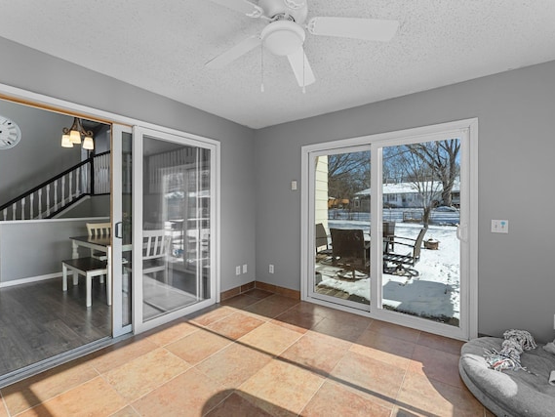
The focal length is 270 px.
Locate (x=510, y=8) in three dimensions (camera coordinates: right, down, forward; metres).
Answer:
(1.46, -1.25, 1.62)

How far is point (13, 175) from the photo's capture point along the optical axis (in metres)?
5.50

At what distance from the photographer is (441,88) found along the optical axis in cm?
267

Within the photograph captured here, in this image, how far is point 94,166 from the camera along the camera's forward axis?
6.10 metres

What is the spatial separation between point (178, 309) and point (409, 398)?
2.52 metres

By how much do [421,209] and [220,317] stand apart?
258 centimetres

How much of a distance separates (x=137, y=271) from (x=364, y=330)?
2.46 meters

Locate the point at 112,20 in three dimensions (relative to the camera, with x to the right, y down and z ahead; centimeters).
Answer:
(-110, -125, 184)

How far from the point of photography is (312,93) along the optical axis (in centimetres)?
291

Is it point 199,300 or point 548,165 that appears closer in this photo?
point 548,165

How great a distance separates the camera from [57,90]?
7.48 feet

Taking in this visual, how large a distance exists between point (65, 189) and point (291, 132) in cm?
509

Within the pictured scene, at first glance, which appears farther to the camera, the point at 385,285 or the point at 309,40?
the point at 385,285

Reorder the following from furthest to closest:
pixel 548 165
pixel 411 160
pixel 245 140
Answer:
pixel 245 140
pixel 411 160
pixel 548 165

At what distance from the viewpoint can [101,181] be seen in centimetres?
580

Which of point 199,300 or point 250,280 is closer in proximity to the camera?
point 199,300

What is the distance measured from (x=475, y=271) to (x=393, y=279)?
2.70 feet

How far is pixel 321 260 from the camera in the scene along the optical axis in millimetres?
3674

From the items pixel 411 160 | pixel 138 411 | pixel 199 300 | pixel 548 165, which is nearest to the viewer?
pixel 138 411

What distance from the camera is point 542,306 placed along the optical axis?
219 cm

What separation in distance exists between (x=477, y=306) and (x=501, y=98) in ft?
6.35

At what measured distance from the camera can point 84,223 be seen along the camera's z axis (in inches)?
210

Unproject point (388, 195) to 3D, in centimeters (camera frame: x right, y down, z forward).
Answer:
(129, -15, 305)
